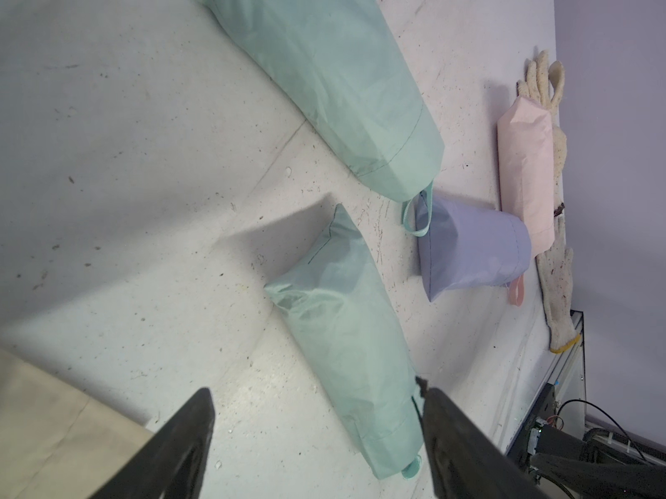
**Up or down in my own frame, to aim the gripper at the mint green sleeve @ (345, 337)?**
Down

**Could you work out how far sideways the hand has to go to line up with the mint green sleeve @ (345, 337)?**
0.012 m to the right

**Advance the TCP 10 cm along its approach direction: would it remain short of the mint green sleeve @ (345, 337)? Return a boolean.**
False

